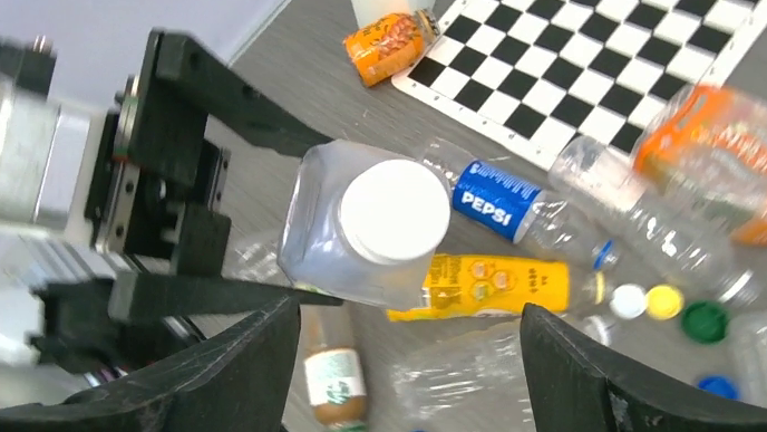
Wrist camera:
- Which would turn out longer in real life, the white cap at column 395, row 200 or the bottle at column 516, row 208?
- the bottle
- quick one: does the white cap at column 395, row 200 move right or left to get to the bottle?
- right
- Is the bottle closer to the camera or farther from it than the white cap at column 395, row 200?
- farther
